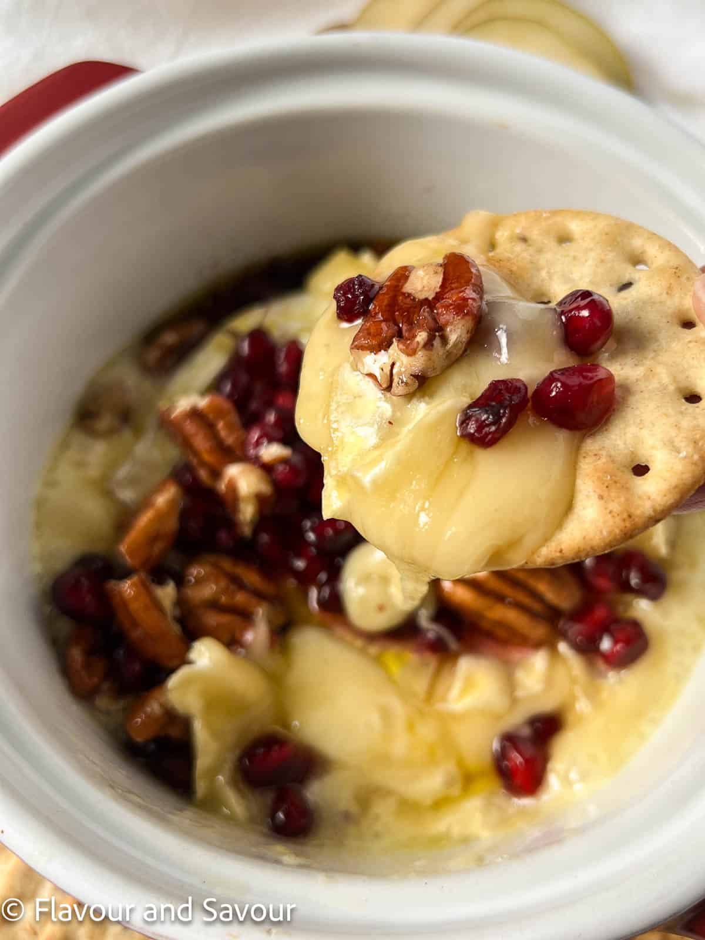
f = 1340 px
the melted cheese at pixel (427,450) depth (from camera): 18.1 centimeters
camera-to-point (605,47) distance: 25.3 centimeters
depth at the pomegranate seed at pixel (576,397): 17.7 centimeters
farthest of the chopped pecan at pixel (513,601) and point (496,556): the chopped pecan at pixel (513,601)
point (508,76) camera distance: 22.1 centimeters
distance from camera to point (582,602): 23.3 centimeters
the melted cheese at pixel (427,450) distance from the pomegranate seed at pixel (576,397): 2.1 centimeters
